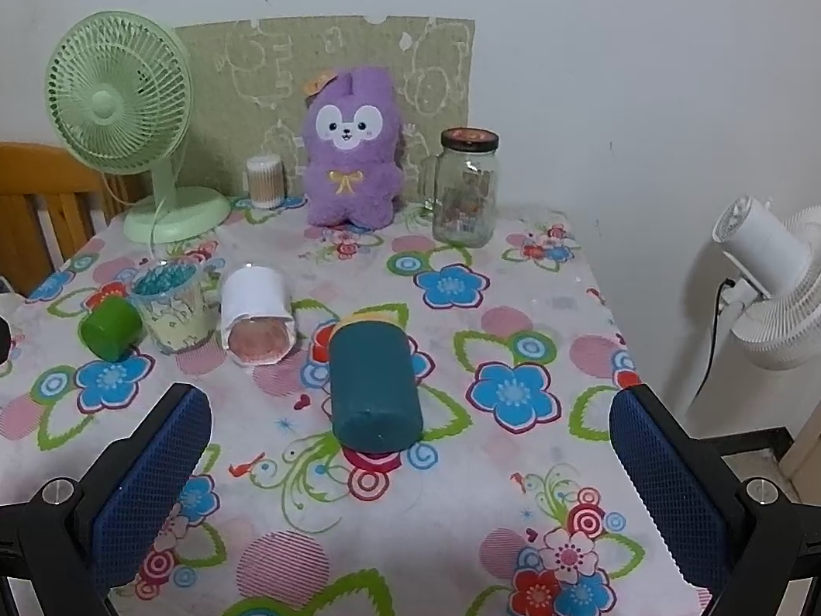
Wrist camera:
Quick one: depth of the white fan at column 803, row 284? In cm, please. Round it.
54 cm
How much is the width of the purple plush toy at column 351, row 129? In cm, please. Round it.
12 cm
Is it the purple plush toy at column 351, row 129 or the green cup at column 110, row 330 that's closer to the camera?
the green cup
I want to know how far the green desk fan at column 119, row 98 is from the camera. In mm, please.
478 mm
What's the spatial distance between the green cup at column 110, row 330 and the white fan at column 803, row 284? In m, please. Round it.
0.89 m
